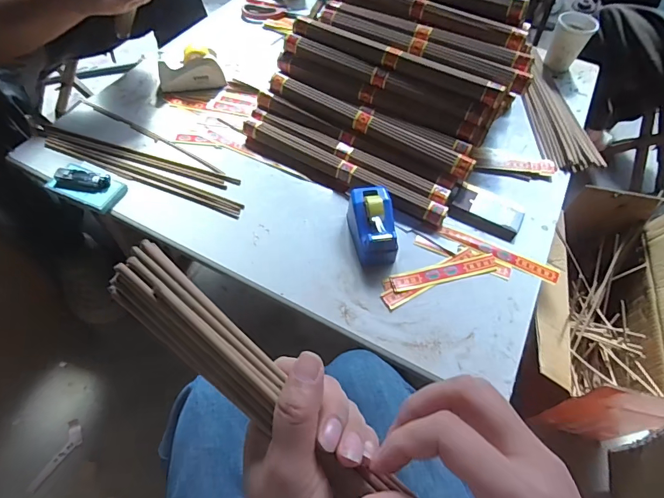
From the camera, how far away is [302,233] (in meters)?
0.578

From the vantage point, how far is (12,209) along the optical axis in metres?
0.777

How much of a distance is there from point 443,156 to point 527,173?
160 mm

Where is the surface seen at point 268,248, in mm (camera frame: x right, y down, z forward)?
(-88, -1, 561)

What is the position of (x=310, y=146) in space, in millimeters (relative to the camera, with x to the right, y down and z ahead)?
(-35, -164, 643)

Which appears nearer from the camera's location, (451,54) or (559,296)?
(451,54)

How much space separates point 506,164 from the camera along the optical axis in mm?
668

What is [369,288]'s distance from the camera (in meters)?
0.530

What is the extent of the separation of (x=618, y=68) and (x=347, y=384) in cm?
114.3

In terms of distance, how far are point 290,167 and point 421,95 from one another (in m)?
0.231

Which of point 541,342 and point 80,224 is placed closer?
point 541,342

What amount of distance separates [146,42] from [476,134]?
1.251m

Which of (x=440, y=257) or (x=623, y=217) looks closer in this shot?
(x=440, y=257)

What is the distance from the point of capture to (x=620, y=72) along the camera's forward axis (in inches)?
41.77

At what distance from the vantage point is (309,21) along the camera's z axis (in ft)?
2.183

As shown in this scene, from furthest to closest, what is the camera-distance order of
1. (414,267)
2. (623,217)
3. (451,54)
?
1. (623,217)
2. (451,54)
3. (414,267)

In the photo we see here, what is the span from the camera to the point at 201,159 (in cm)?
64.0

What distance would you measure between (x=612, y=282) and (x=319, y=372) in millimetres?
879

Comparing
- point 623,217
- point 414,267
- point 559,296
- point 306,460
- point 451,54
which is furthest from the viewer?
point 623,217

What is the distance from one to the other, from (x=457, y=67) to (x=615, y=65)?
73.5 centimetres

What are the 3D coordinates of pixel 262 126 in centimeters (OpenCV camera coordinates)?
(-11.2, -19.6, 64.9)

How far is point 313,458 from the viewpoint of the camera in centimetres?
19.6

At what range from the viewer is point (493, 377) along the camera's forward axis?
47.1 cm
